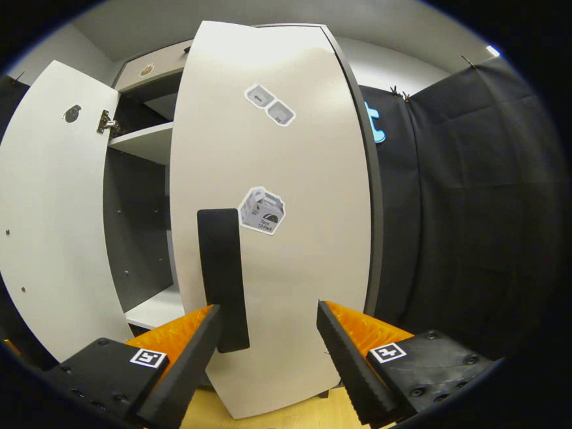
Question: Depth to point 377,286, please. Use centimeters. Digits only.
Answer: 28.4

Question: Depth to point 285,65, please. Use centimeters. Digits only.
Answer: 26.0

Question: Depth to point 143,192, please. Use centimeters. Digits only.
Answer: 46.9

Question: Depth to point 320,284, please. Use centimeters. Digits only.
Answer: 27.3

Question: Depth to point 364,269, please. Use centimeters. Digits only.
Answer: 28.1

Question: Depth to point 394,267, please. Use centimeters. Digits only.
Answer: 98.2

